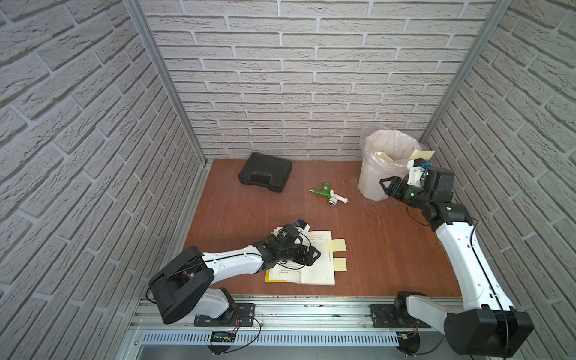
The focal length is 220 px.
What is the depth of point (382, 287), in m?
0.822
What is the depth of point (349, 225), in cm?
99.1
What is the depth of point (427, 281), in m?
0.837
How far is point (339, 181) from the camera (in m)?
1.158
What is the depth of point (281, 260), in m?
0.709
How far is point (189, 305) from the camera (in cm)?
43.6
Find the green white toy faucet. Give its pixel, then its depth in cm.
(326, 190), 107.8 cm
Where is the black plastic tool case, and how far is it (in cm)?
(272, 172), 108.9 cm
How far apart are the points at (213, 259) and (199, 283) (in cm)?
6.5
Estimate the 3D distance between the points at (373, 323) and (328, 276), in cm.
20.7
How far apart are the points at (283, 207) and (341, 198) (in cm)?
28.2
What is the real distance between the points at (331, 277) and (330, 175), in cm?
54.7
